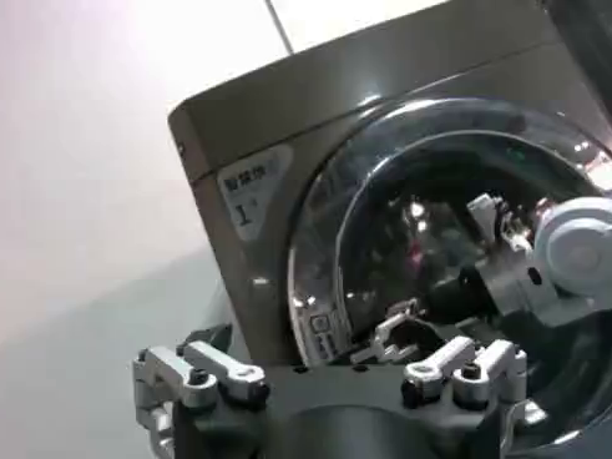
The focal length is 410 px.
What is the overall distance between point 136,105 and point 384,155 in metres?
1.147

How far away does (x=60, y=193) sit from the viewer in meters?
1.331

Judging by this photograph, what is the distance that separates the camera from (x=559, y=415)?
0.540m

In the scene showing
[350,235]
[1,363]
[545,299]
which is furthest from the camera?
[1,363]

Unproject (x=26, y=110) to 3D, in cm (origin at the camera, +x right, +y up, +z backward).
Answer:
(-95.4, 40.7, -140.1)

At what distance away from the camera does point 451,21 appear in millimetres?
686

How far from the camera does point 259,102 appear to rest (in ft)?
2.124

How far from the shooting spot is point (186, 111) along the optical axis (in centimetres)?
66.0

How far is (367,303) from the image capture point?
579mm

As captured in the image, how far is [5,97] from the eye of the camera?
1408mm

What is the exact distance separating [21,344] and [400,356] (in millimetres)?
1238

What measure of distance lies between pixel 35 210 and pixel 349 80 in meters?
1.155

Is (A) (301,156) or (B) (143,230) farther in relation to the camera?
(B) (143,230)

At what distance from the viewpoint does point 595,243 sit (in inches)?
14.43

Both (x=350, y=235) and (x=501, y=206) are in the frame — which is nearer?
(x=501, y=206)

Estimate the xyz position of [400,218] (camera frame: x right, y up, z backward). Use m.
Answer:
(0.141, 0.016, -0.613)

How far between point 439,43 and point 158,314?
41.49 inches

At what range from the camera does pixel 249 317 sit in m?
0.591

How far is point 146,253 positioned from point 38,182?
0.434 m

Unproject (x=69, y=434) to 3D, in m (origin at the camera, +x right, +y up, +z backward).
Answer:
(-0.669, -0.579, -1.146)

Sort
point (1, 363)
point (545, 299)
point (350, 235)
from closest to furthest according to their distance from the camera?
point (545, 299) → point (350, 235) → point (1, 363)

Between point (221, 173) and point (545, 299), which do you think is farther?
point (221, 173)

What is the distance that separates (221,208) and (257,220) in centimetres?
6.1
